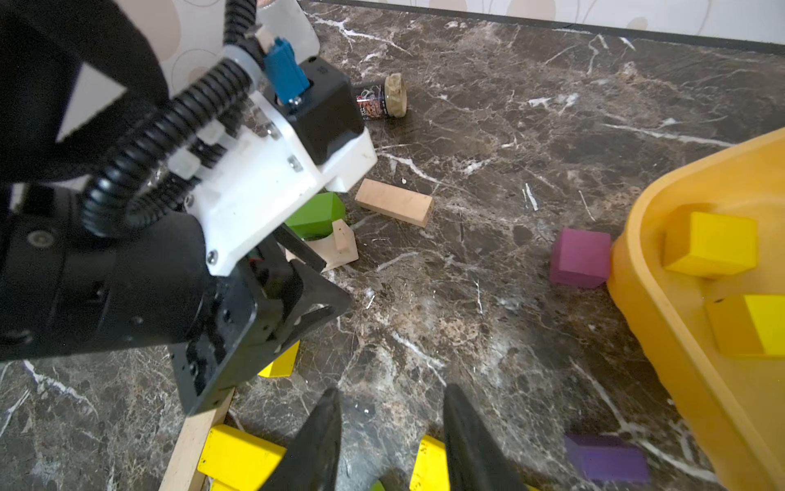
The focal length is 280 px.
If you traced a finger across the picture starting from its right side, would it hit the yellow block located at column 709, row 242 after the yellow cube located at column 282, row 370?
=> No
If a sheet were pulled sideways across the picture so it covered the yellow block located at column 709, row 242 before the yellow cube located at column 282, row 370, which side would it come from, right or left?
=> Right
If a banner gradually covered the image from the bottom up, which of the yellow cube located at column 282, row 370 or the yellow block located at column 709, row 242 would be hidden first?
=> The yellow cube
